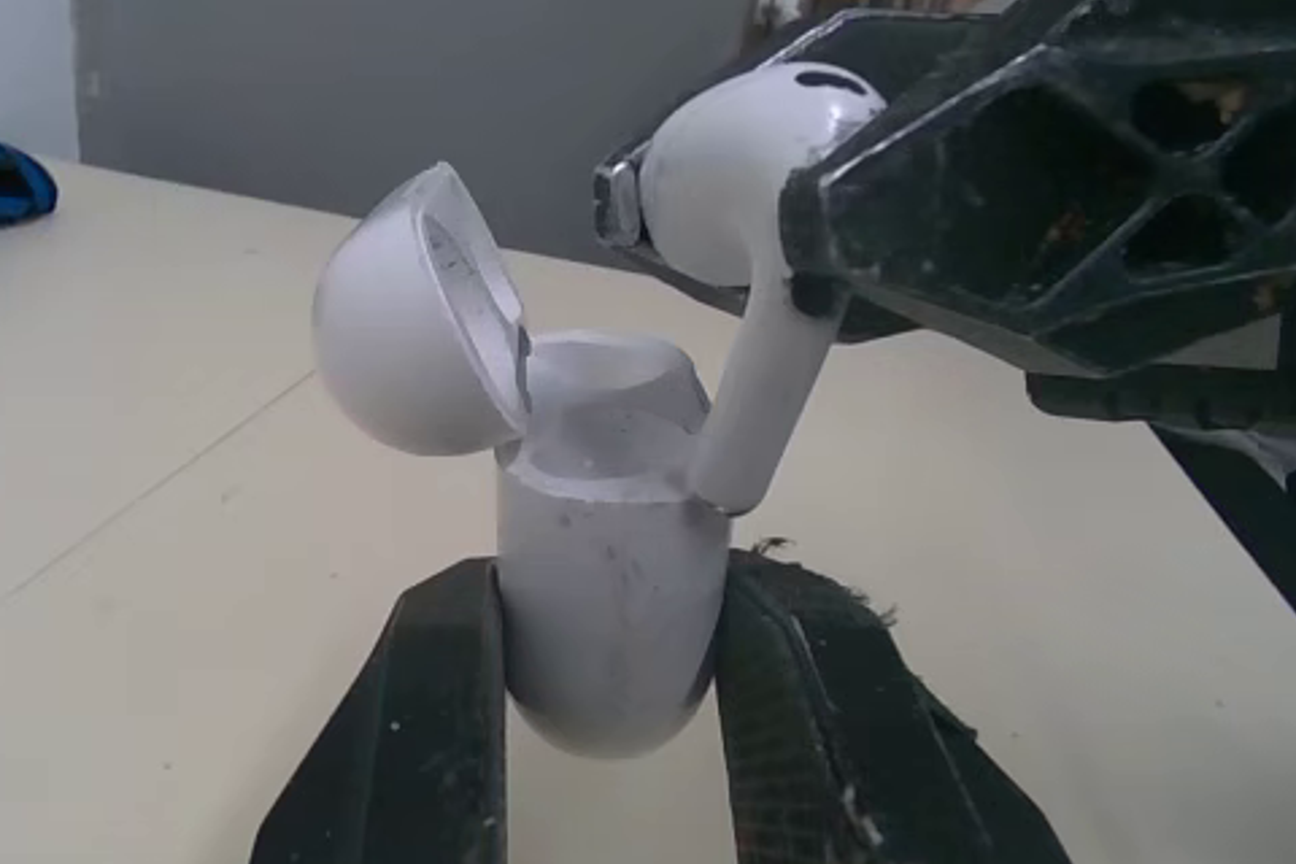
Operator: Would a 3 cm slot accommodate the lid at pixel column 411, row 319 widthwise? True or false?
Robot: true
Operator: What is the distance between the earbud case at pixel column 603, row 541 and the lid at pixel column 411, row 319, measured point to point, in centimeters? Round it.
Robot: 2
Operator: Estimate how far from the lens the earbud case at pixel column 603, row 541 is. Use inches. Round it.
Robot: 3
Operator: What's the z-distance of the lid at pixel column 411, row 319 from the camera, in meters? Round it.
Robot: 0.08
